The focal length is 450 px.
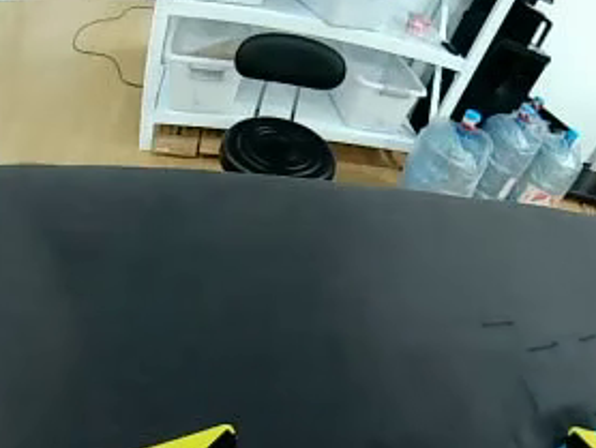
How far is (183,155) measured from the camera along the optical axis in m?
1.61

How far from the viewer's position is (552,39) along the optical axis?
1.98m

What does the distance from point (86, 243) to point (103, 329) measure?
0.08 meters

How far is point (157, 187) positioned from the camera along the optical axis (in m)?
0.40

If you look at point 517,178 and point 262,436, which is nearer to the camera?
point 262,436

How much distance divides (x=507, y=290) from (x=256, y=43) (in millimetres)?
962

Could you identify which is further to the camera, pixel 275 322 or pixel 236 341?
pixel 275 322

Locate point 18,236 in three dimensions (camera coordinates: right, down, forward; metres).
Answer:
(-0.234, 0.004, 0.321)

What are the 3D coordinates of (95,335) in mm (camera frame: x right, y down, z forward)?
(-144, 71, 285)

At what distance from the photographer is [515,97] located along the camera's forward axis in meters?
1.79

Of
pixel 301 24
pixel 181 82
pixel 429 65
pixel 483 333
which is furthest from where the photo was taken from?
pixel 429 65

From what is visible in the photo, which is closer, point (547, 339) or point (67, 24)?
point (547, 339)

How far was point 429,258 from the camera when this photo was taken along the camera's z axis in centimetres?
42.7

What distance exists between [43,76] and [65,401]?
2.10m

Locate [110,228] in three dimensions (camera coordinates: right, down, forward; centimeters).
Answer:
(-15.7, 0.0, 35.4)

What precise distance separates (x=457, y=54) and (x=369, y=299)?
1.47m

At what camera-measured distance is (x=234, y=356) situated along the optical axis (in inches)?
11.88

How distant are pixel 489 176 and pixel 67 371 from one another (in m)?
1.87

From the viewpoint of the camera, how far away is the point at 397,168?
1884mm

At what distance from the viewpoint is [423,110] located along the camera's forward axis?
195.1 cm

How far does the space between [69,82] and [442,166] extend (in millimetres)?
1681

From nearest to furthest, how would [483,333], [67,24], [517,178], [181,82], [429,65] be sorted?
[483,333], [181,82], [517,178], [429,65], [67,24]

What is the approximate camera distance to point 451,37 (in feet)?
6.14
